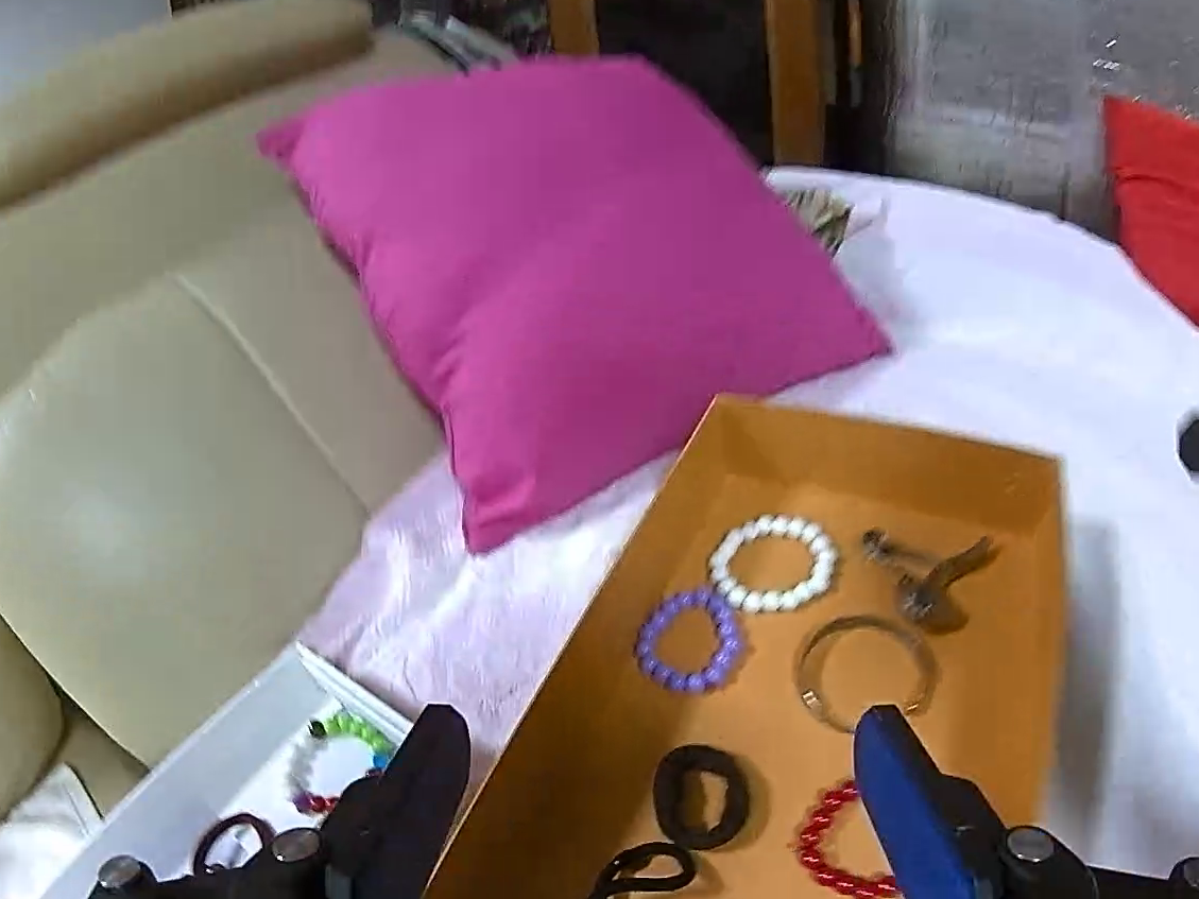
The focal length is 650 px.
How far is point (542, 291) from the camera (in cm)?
35.9
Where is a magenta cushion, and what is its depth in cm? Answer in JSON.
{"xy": [571, 259], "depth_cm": 36.6}
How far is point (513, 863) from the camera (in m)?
0.24
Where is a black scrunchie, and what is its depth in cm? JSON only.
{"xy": [684, 762], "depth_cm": 27.0}
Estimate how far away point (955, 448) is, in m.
0.32
